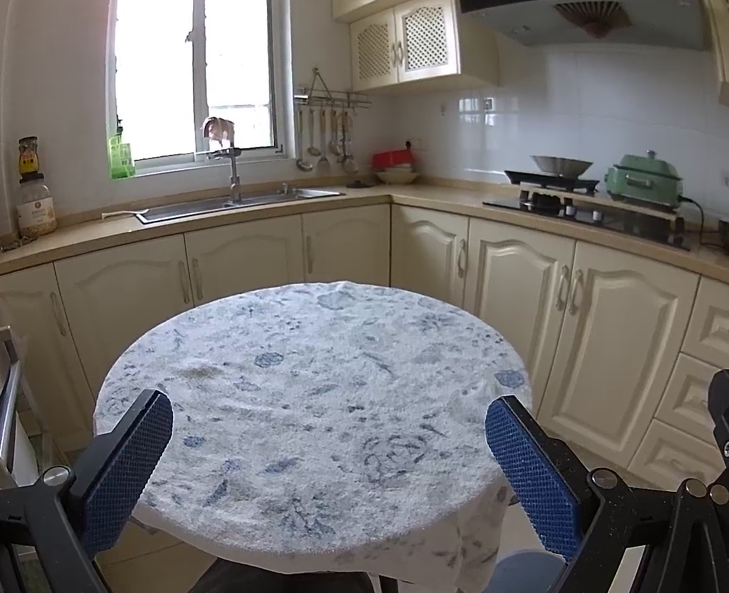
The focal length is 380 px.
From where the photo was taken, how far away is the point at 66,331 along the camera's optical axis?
88.0 centimetres

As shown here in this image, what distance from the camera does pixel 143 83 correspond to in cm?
132.2

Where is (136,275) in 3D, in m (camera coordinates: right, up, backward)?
(-0.688, 0.061, -0.994)

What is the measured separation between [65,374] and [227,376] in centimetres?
91.0

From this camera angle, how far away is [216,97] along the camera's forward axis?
1595 millimetres

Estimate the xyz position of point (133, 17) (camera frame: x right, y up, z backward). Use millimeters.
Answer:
(-1047, 1320, -1155)

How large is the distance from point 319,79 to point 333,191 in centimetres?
72.6

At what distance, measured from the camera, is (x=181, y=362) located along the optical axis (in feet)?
1.55

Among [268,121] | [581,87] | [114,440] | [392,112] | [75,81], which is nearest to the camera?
[114,440]

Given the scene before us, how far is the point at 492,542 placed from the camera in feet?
0.99

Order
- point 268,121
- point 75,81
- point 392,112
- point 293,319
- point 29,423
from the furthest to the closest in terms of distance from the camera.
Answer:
point 392,112
point 268,121
point 75,81
point 29,423
point 293,319

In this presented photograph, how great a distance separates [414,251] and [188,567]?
4.545ft

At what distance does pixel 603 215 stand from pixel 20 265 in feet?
5.87

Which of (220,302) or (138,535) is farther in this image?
(138,535)

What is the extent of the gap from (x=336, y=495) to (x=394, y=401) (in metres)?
0.14

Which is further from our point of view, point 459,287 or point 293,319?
point 459,287

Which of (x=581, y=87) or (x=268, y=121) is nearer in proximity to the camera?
(x=581, y=87)

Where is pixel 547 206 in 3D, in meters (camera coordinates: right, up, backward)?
(0.694, 0.330, -1.275)

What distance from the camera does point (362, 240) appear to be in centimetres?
151.8

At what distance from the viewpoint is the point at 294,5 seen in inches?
61.05

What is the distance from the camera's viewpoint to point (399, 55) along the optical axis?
1.61 meters

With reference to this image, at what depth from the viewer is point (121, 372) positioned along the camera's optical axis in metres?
0.43

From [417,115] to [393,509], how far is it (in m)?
2.15
